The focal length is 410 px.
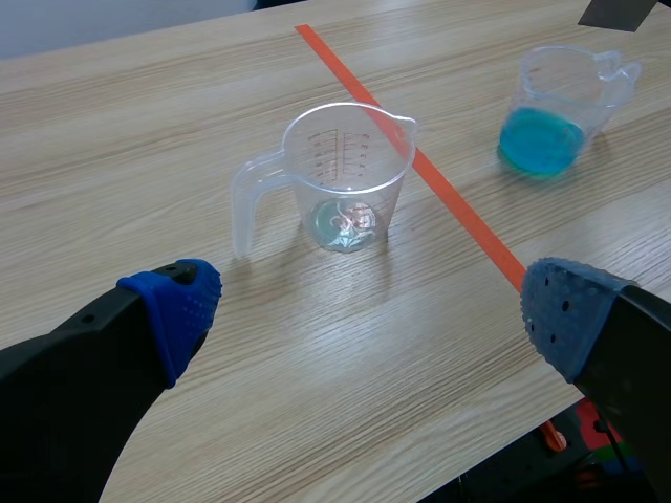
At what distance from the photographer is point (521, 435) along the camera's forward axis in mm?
263

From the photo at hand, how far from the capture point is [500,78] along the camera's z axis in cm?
49.5

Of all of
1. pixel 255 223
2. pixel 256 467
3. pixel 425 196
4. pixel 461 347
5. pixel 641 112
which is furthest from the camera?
pixel 641 112

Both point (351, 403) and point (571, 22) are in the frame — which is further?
point (571, 22)

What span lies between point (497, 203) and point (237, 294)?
0.24 m

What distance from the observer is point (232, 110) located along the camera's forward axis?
0.44 meters

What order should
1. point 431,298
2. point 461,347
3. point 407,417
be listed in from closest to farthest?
1. point 407,417
2. point 461,347
3. point 431,298

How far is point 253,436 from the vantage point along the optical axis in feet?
0.85

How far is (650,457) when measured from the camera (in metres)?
0.08

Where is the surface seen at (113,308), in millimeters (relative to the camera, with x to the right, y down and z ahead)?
(-44, 9, 79)

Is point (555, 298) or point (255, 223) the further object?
point (255, 223)

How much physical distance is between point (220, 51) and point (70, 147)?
21.4 centimetres

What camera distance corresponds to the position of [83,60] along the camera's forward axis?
1.587 ft

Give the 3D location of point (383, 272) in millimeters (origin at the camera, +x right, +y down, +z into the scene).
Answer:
(35, 11, 331)

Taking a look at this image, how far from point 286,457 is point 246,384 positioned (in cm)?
5.4

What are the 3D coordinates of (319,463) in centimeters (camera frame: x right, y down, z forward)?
(-1.2, 12.5, 25.1)

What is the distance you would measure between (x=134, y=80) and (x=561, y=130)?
1.477 feet

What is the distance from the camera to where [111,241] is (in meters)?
0.34

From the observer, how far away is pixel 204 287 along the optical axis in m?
0.10

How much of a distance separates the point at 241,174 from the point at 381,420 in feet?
0.62

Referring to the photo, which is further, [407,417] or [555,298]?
[407,417]

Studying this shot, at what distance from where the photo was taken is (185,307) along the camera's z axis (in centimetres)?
9.5

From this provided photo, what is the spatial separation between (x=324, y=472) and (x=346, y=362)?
7.1 cm
